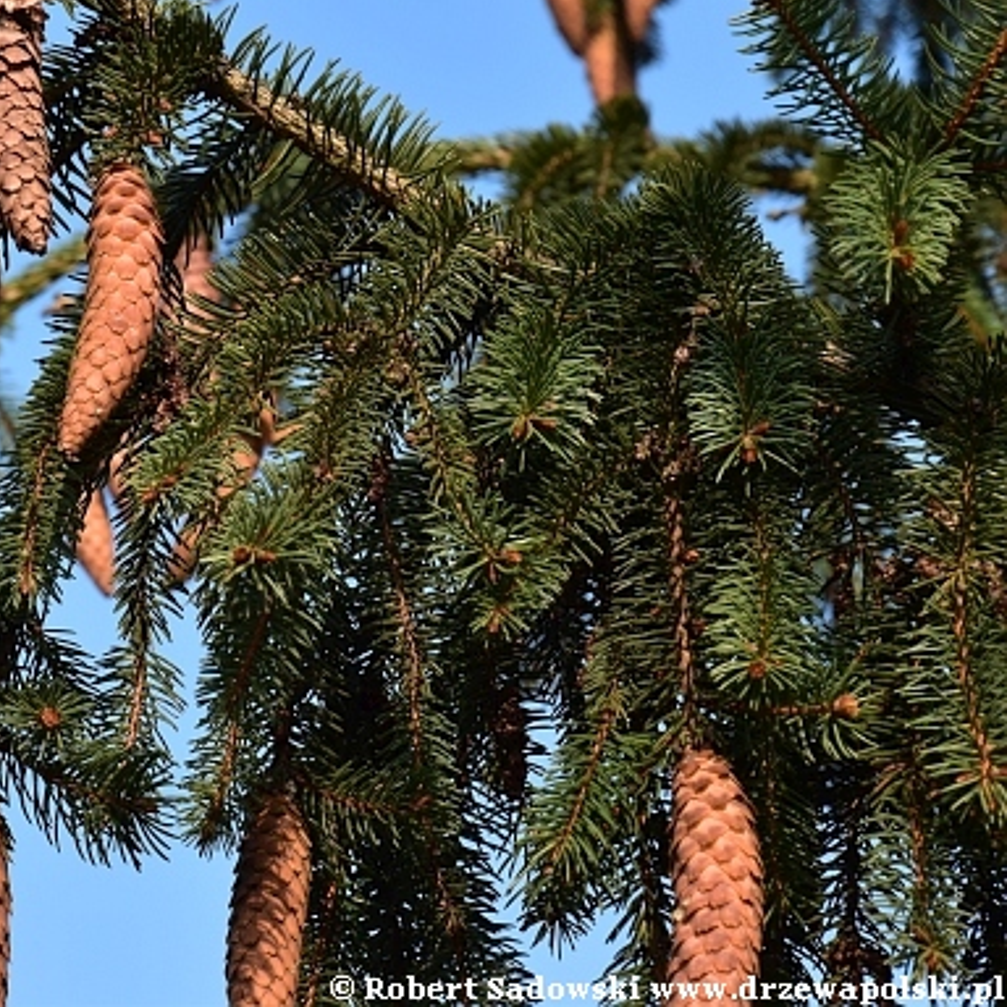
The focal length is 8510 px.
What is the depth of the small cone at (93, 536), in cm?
419.3
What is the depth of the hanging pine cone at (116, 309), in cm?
365.9
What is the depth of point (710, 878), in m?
3.607
